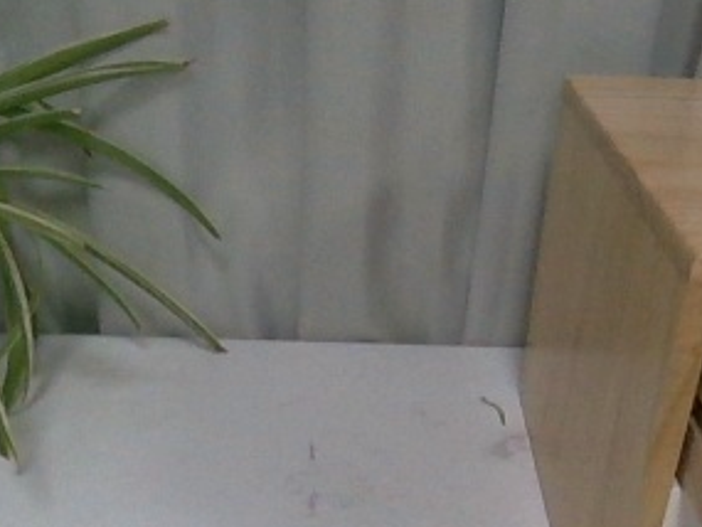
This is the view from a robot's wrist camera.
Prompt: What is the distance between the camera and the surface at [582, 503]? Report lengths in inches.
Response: 18.0 in

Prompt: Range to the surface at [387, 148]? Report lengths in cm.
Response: 65.0 cm

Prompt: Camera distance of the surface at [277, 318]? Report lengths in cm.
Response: 71.7 cm

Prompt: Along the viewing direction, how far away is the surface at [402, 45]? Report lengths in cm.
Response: 61.7 cm

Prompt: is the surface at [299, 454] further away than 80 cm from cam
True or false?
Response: false

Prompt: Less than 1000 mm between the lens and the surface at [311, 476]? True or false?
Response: true

